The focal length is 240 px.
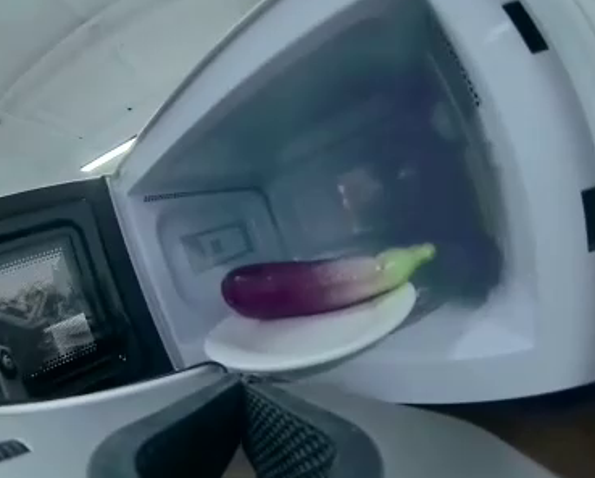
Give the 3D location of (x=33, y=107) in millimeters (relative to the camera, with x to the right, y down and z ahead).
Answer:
(-3179, -1768, 1731)

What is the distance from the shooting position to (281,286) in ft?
0.539

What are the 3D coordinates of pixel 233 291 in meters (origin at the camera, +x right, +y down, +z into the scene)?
(-0.048, 0.040, 0.179)

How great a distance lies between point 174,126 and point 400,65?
179 mm

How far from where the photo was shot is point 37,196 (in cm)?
14.4

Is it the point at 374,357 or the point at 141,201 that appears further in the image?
the point at 141,201

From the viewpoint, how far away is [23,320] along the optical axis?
0.406 feet

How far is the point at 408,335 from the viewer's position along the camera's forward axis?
15.1 centimetres

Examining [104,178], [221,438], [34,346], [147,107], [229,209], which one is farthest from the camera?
[147,107]

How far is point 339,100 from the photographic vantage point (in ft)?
0.731

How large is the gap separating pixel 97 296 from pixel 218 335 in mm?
133

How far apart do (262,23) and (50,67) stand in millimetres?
3421

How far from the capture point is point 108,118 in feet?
9.372

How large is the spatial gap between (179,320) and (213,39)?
3.601m

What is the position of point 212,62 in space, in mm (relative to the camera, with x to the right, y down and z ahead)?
(-49, -113, 129)

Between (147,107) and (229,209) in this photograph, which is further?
(147,107)

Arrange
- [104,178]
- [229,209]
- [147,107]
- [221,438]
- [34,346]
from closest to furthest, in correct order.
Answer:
[221,438] → [34,346] → [104,178] → [229,209] → [147,107]

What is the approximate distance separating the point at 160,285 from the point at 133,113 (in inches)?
169.48

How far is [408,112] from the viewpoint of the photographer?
29.0cm

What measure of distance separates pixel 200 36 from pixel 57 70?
175.6 centimetres

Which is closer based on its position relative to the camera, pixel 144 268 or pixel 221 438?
pixel 221 438

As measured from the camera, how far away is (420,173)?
31.7 cm

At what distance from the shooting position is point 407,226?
346mm
